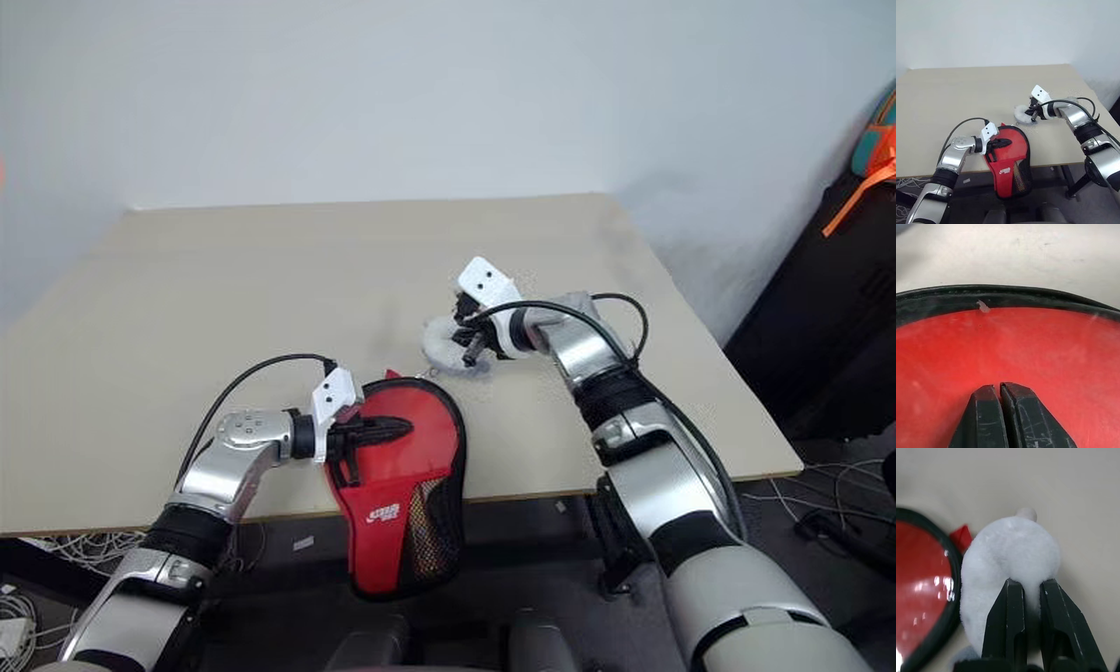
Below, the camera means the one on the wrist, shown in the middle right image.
The point at (946, 359) sits 0.115 m from the camera.
The point at (995, 244) sits 0.203 m from the camera.
The point at (899, 285) sits 0.161 m from the camera.
The point at (930, 350) sits 0.116 m from the camera.
The point at (947, 293) sits 0.131 m from the camera.
The point at (917, 265) sits 0.177 m from the camera.
